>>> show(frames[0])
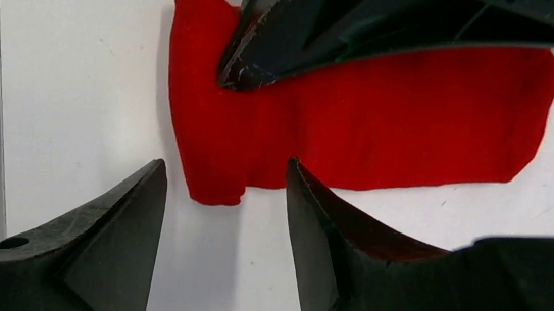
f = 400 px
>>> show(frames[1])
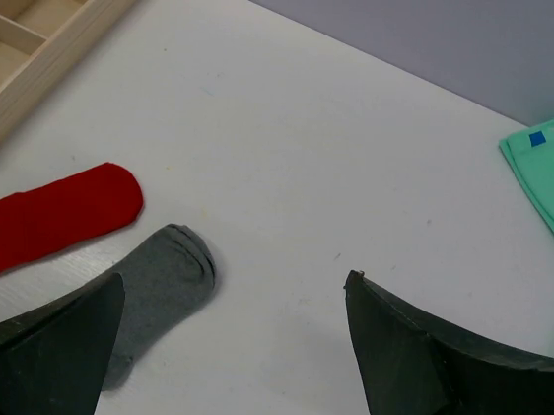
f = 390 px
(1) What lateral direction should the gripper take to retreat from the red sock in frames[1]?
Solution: right
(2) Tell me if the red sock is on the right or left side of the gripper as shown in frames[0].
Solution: right
